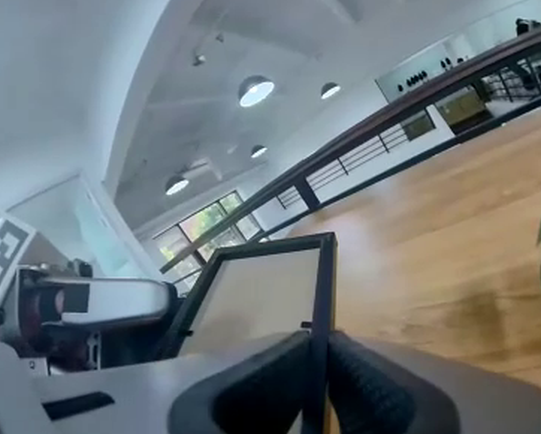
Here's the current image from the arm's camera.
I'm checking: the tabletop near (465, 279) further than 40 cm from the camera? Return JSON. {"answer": false}
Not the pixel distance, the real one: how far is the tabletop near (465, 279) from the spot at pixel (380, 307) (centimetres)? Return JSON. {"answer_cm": 10.8}
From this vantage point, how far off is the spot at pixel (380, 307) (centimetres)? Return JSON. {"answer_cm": 24.4}
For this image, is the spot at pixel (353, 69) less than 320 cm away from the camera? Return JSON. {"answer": false}
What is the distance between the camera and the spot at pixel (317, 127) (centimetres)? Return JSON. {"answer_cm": 575.5}
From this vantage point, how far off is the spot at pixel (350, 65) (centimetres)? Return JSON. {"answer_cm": 453.7}
